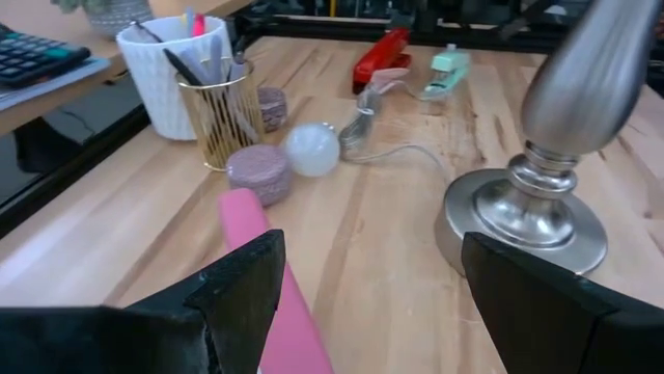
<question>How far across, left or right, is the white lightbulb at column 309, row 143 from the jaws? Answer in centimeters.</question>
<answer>left by 3.7cm</answer>
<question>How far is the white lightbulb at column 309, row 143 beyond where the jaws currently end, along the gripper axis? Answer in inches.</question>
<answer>9.7in</answer>
